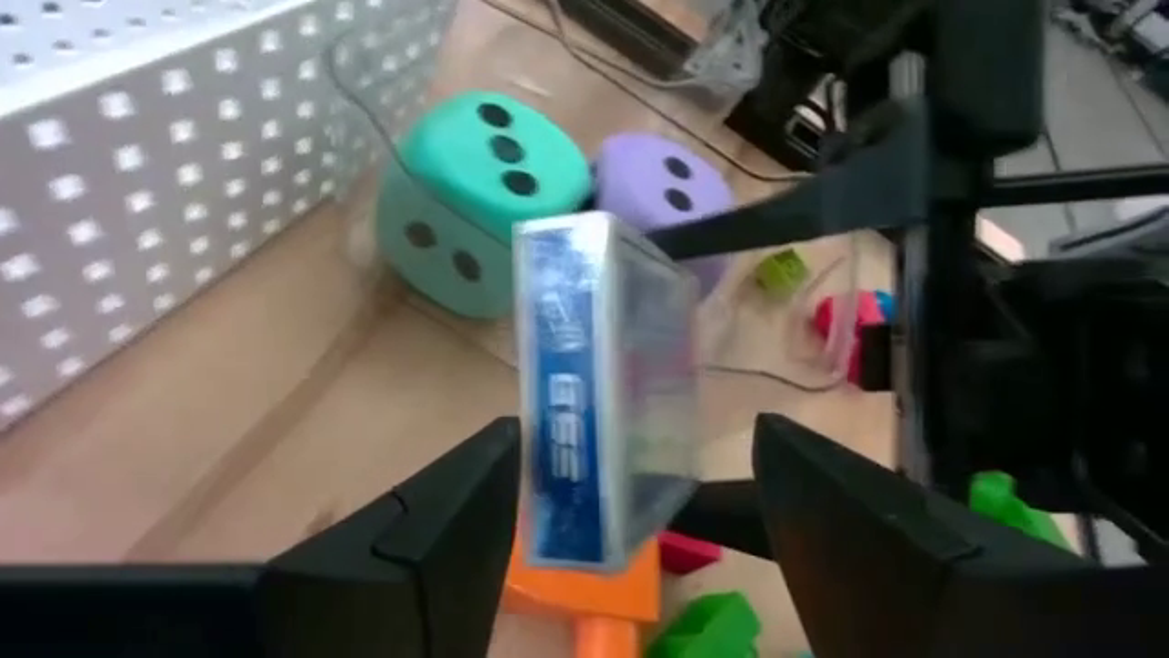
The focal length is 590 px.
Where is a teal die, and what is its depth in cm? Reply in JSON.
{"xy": [488, 172], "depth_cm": 26.1}
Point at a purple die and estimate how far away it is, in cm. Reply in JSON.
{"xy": [663, 189], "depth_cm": 31.0}
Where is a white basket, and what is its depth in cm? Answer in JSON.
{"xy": [172, 125], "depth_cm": 19.2}
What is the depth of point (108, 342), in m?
0.23
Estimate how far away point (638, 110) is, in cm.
50.1
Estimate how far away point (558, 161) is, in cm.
28.6
